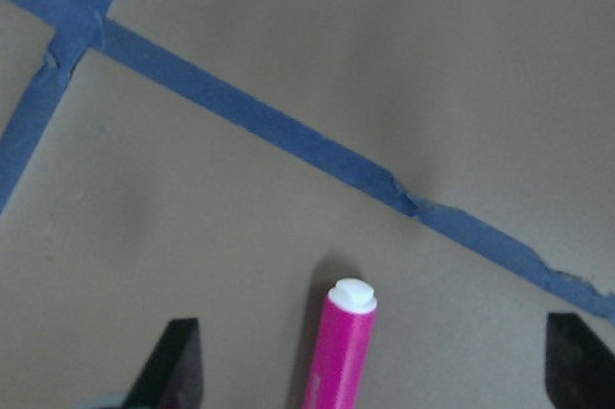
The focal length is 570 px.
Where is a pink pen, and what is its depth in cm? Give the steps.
Location: (351, 302)
Edges: (315, 345), (366, 357)
Size in pixels = sqrt((366 - 315)^2 + (357 - 345)^2) = 52 px
True size ≈ 1.6 cm
Depth = focal length * true size / size in pixels = 570 * 1.6 / 52 = 17.5 cm
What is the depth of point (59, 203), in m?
0.174
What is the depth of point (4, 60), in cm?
16.8
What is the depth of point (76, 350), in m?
0.180
